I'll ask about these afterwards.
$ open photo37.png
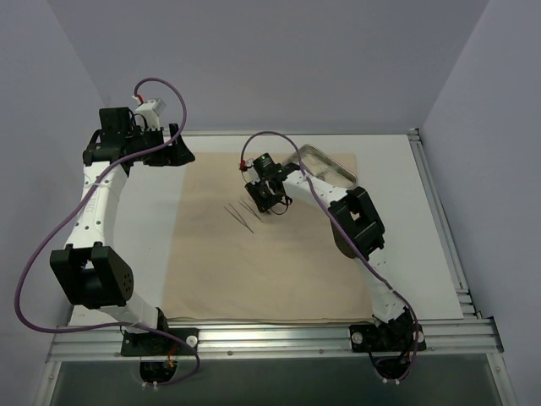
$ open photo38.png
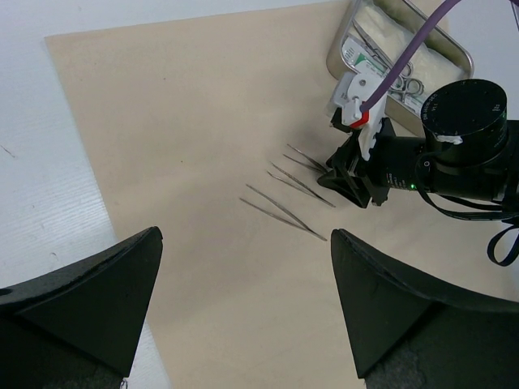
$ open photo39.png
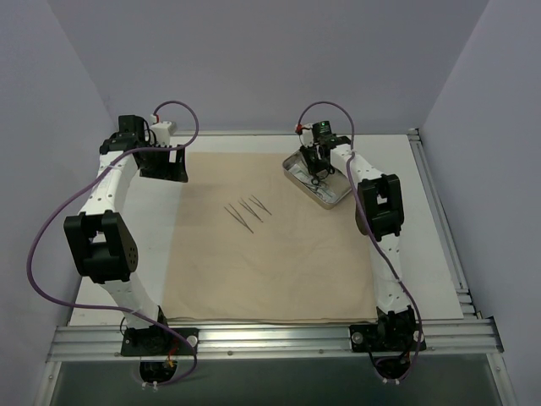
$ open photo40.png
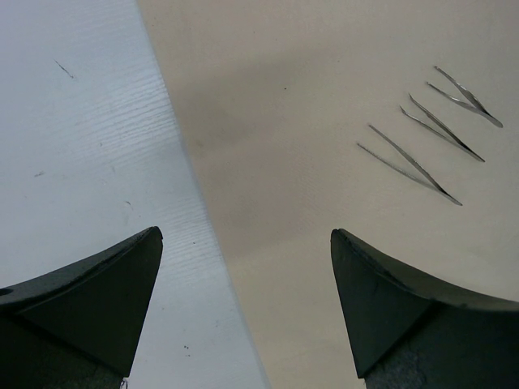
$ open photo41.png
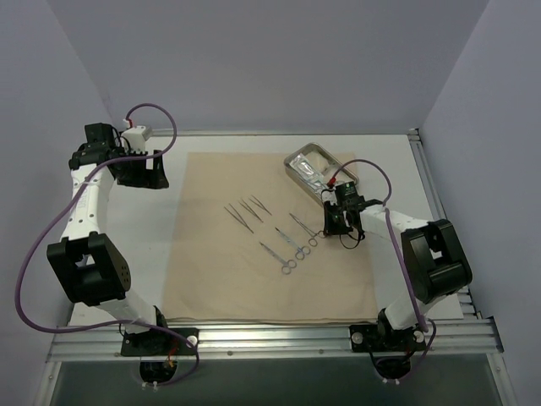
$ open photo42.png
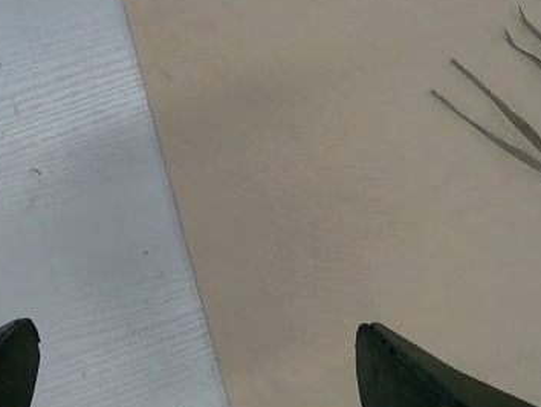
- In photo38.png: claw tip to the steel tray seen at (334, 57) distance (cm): 38.5
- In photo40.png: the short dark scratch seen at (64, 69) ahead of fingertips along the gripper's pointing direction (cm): 15.0
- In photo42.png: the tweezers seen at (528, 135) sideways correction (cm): 18.2 to the right
